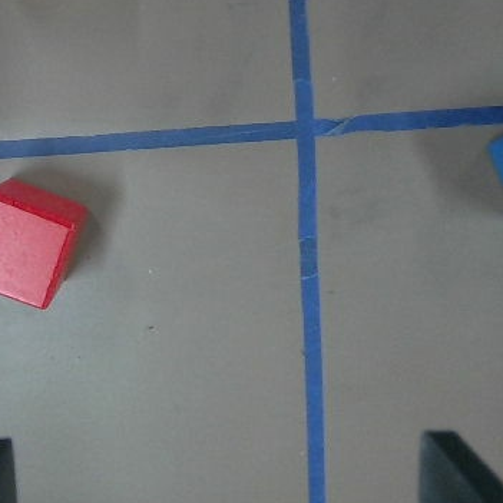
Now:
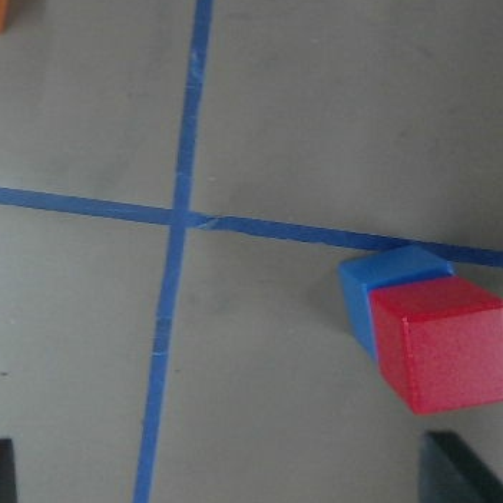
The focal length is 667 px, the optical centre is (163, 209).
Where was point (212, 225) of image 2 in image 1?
[342, 129]
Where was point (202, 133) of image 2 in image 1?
[315, 32]
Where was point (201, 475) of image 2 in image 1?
[376, 398]
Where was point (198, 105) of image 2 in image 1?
[305, 2]
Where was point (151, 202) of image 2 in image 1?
[272, 118]
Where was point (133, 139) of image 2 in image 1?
[242, 54]
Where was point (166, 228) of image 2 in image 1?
[293, 142]
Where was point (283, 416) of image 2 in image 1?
[454, 320]
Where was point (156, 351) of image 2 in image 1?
[306, 275]
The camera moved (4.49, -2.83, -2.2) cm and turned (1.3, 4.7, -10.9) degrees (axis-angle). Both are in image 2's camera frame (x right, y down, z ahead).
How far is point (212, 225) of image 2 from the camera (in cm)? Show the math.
In image 1: (342, 129)
Lens distortion: small
Corrected for the turn = (342, 129) rotated by (-1.3, -4.7, 10.9) degrees = (295, 175)
Parallax in x = 295 - 212 = 83 px
Pixels from centre = 295 - 163 = 132 px
Depth = (focal length · move right - pixels from centre · move ahead) / parallax = (667 · 4.49 - 132 · (-2.2)) / 83 = (2994.83 - (-290.4)) / 83 = 3285.23 / 83 = 39.6 cm
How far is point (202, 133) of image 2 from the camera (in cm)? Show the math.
In image 1: (315, 32)
Lens distortion: small
Corrected for the turn = (315, 32) rotated by (-1.3, -4.7, 10.9) degrees = (286, 77)
Parallax in x = 286 - 202 = 84 px
Pixels from centre = 286 - 163 = 123 px
Depth = (focal length · move right - pixels from centre · move ahead) / parallax = (667 · 4.49 - 123 · (-2.2)) / 84 = (2994.83 - (-270.6)) / 84 = 3265.43 / 84 = 38.9 cm
